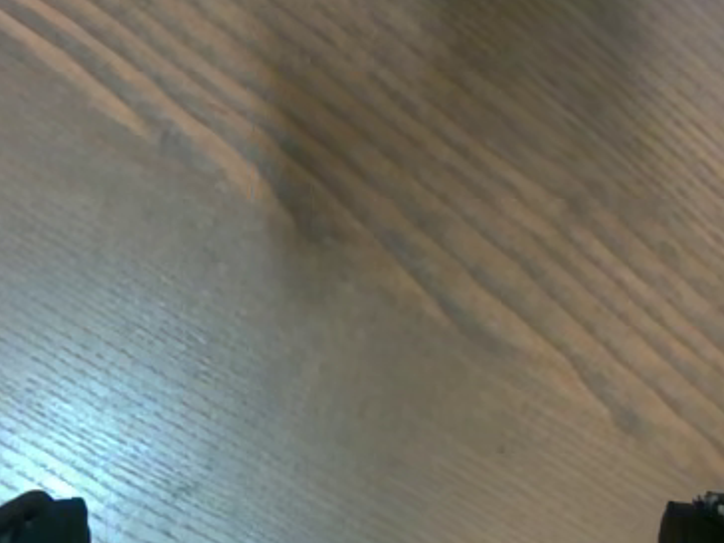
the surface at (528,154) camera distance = 27.0 cm
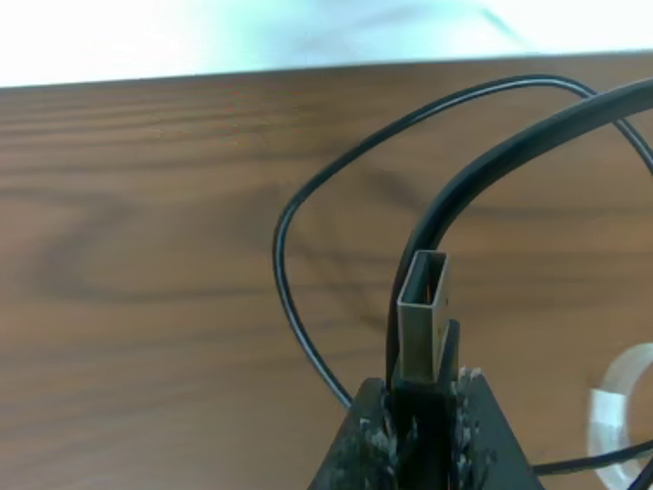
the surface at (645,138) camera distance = 34.2 cm
